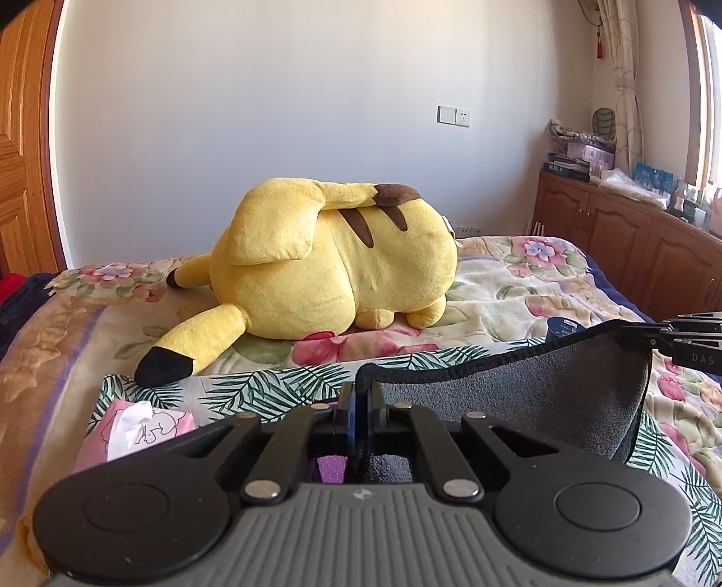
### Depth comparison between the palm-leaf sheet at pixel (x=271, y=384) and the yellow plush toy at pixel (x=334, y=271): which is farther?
The yellow plush toy

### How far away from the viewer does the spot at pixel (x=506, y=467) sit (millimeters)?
65 mm

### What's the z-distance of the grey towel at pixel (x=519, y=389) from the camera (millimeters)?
191 mm

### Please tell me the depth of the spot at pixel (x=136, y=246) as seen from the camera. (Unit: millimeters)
1208 mm

